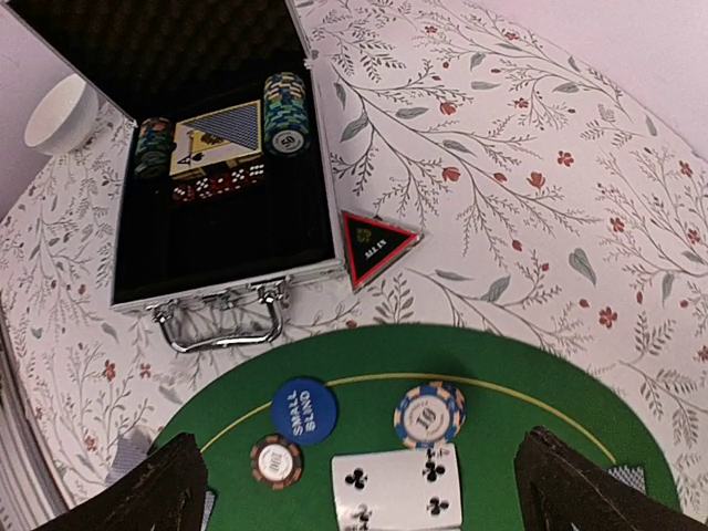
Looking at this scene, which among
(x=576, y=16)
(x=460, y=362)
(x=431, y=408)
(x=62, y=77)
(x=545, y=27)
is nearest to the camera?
(x=431, y=408)

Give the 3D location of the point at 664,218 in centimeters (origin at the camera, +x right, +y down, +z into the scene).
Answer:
(27.5, -4.0, 25.7)

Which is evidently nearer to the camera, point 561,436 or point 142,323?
point 561,436

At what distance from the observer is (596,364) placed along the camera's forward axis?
232mm

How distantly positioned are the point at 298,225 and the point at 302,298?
0.059m

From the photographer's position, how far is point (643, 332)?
232mm

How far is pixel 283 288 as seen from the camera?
0.264m

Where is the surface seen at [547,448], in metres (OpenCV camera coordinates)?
(0.048, 0.046, 0.078)

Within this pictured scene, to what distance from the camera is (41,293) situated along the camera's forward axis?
0.331 m

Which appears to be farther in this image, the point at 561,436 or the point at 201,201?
the point at 201,201

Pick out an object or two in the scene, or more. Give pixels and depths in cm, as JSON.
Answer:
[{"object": "flowery cloth", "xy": [531, 166], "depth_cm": 29.2}, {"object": "open metal case", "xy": [238, 285], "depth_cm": 26.2}, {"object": "blue disc", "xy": [301, 410], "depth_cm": 25.0}]

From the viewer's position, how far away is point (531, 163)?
29.3 cm

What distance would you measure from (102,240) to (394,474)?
1.162 feet

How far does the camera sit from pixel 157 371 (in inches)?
11.04

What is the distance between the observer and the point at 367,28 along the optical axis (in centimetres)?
38.0

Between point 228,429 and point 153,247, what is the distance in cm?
16.8

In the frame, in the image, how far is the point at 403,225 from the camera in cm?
29.1

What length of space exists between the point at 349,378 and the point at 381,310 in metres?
0.054
